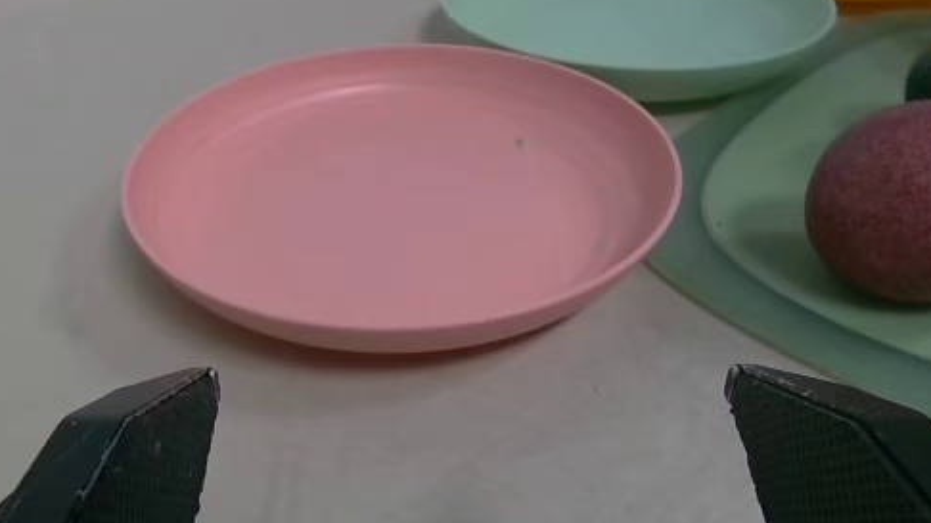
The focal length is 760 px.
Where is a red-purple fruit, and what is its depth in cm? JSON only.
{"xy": [914, 190], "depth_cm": 19.3}
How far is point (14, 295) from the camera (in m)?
0.24
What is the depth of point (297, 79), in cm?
32.9
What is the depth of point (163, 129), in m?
0.28
